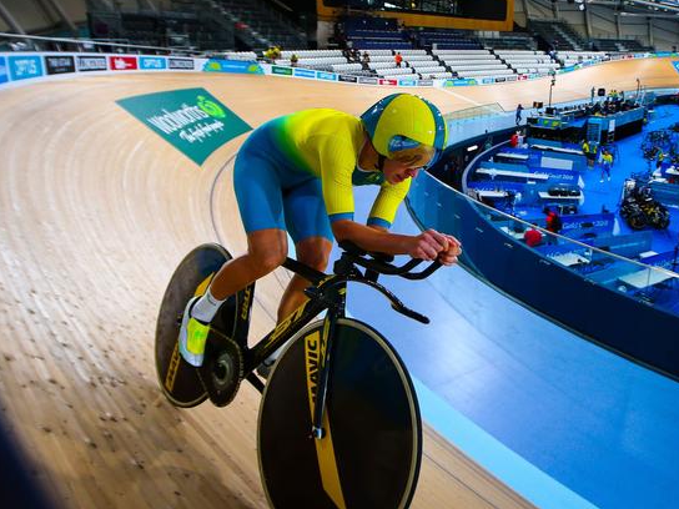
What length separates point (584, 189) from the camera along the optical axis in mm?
13933

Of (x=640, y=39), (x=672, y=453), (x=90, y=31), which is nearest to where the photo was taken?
(x=672, y=453)

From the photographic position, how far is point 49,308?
2066mm

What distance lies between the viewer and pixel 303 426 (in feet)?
4.66

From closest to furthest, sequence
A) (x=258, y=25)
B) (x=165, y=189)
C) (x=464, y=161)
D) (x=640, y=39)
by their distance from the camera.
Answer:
(x=165, y=189) < (x=464, y=161) < (x=258, y=25) < (x=640, y=39)

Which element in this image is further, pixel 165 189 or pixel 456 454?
pixel 165 189

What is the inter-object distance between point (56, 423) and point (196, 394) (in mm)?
495

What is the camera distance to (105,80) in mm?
8252

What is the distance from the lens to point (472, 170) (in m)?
13.3

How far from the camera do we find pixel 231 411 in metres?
2.02

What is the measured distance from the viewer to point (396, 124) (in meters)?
1.34

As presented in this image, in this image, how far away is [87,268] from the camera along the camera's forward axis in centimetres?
253

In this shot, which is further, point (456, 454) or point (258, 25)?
point (258, 25)

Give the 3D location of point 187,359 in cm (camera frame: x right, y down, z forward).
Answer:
(-53, 37, 186)

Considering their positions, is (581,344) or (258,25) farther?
(258,25)

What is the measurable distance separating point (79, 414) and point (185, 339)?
41 centimetres

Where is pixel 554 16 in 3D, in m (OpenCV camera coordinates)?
(17.66, -19.49, 42.74)

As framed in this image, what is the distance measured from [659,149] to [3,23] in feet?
68.5

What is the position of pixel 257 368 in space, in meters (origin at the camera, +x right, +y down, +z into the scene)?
(-0.28, 0.40, 1.85)

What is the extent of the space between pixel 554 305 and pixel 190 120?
4963 millimetres

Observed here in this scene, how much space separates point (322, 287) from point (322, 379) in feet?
0.79

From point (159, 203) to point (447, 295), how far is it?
2.66m

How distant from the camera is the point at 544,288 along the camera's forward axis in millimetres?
5273
